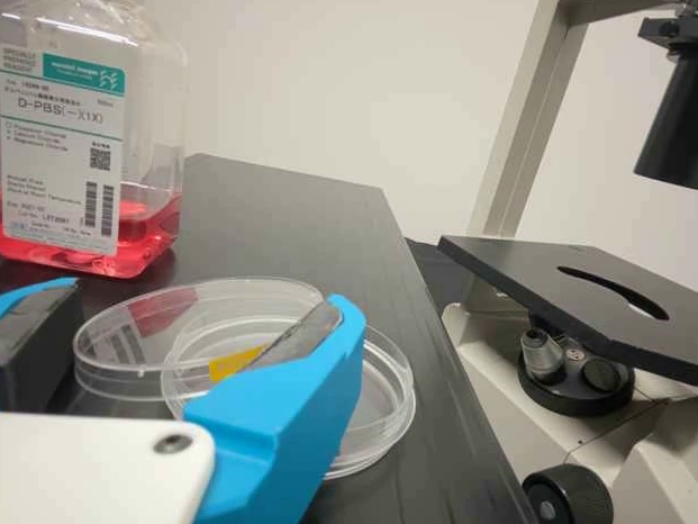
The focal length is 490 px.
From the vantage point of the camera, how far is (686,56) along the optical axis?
29.3 cm

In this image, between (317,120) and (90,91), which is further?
(317,120)

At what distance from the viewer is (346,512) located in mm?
151

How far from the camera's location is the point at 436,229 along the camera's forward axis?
118.1cm

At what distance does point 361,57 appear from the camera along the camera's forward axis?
1069 millimetres

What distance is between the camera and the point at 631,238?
1.157 m

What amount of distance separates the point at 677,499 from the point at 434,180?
941mm

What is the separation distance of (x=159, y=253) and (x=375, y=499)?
0.203 m

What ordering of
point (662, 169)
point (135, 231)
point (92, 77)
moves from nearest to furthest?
point (92, 77)
point (135, 231)
point (662, 169)

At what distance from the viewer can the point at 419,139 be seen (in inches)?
43.91

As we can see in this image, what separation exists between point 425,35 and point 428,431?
1022 mm

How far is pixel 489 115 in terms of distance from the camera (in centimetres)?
109.0

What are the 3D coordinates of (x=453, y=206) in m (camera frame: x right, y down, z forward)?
(0.249, -0.132, 1.160)

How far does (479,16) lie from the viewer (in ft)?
3.381

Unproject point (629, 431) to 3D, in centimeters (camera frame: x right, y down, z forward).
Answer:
(18.7, 11.3, 32.7)

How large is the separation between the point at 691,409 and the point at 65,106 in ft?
1.203

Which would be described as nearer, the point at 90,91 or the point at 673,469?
the point at 90,91

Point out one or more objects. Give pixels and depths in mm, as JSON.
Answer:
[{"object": "lid", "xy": [141, 332], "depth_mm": 217}]
